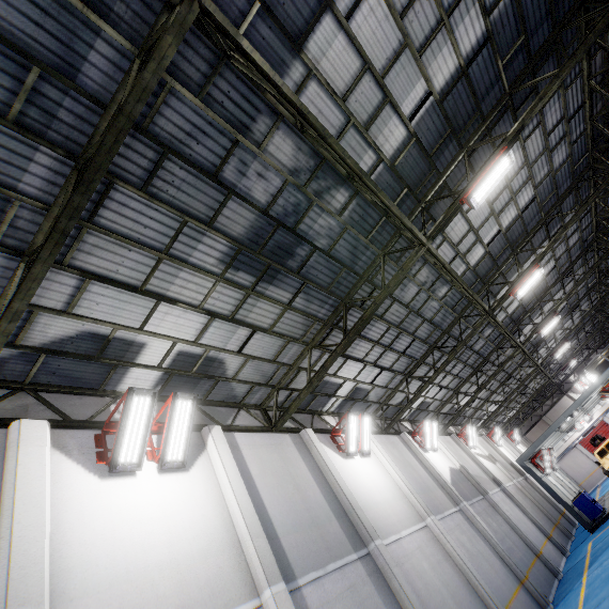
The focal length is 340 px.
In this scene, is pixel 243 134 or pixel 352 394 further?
pixel 352 394

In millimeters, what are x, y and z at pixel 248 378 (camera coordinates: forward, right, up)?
(10916, -1741, -2320)

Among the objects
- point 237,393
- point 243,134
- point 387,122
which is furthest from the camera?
point 237,393

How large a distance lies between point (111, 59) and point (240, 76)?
2.01 metres

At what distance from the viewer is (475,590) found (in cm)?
1098

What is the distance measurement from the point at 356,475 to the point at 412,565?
292 centimetres

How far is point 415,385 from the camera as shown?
1821 cm

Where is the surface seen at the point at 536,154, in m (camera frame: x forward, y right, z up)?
(11.83, 8.39, 5.42)

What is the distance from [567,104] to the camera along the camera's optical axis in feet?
36.3

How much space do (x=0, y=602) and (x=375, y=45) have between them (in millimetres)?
10697

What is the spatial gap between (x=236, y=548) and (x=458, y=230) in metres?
11.5

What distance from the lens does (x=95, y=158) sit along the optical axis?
471 centimetres

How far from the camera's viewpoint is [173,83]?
5540mm

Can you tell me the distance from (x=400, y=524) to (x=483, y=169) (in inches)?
447

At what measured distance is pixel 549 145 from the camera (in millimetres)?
11920

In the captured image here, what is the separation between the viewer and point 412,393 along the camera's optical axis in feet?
61.0

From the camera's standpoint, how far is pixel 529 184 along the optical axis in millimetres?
12695

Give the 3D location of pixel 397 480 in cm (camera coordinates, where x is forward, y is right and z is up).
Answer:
(1349, 369, -686)

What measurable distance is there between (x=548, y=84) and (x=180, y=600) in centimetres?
1387

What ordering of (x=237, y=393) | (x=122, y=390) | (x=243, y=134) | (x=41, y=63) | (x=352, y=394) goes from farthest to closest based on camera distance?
(x=352, y=394), (x=237, y=393), (x=122, y=390), (x=243, y=134), (x=41, y=63)

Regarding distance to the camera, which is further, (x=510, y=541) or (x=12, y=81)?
(x=510, y=541)

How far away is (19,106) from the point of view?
16.0ft

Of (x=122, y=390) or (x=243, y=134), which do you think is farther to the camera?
(x=122, y=390)
